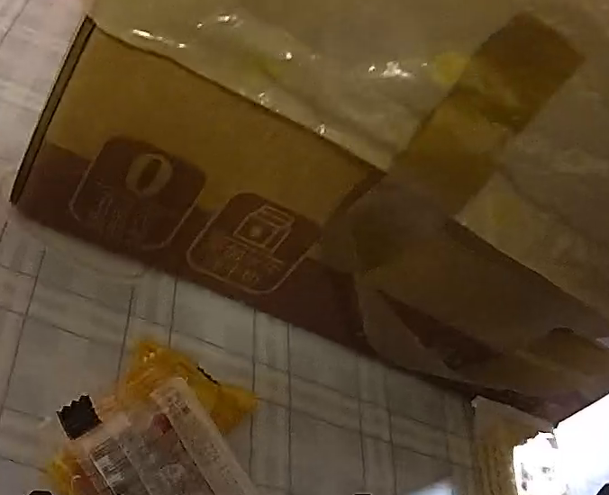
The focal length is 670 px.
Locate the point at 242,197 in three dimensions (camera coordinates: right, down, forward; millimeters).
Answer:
(-20, -16, 218)

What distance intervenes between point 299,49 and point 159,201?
7.3 cm

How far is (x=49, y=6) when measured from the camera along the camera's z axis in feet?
1.06

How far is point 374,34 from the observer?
0.582ft

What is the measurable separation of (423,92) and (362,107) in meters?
0.02

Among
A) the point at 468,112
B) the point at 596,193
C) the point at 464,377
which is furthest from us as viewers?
the point at 464,377

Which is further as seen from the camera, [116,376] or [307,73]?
[116,376]

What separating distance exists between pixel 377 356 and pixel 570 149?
0.411 feet

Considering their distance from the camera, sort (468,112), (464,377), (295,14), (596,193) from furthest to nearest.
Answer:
(464,377) > (596,193) > (468,112) > (295,14)

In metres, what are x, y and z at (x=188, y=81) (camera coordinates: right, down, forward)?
(-0.032, -0.048, 0.187)

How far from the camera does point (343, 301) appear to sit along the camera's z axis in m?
0.25

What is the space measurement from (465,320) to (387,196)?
7.4cm

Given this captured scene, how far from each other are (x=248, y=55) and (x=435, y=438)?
186 millimetres

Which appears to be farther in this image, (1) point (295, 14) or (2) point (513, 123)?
(2) point (513, 123)

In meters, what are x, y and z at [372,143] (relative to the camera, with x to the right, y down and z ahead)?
(0.021, -0.031, 0.201)

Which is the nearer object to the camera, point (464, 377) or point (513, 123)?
point (513, 123)

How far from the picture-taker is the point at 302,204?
0.22m

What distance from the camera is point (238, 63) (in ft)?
0.60

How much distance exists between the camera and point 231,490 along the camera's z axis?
0.606 feet

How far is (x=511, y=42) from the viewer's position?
178 millimetres

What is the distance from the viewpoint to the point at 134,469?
0.561 feet

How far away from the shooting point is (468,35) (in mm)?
177
